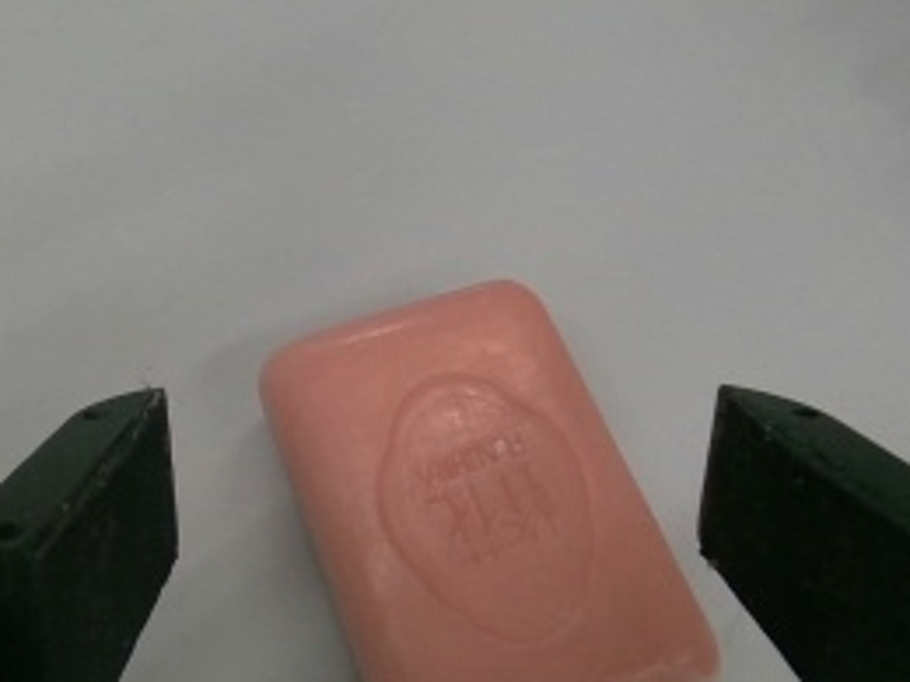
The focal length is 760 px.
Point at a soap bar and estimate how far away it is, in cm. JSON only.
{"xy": [533, 645], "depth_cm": 11.4}
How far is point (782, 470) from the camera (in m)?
0.08
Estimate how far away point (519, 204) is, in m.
0.18
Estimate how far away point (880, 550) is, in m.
0.07
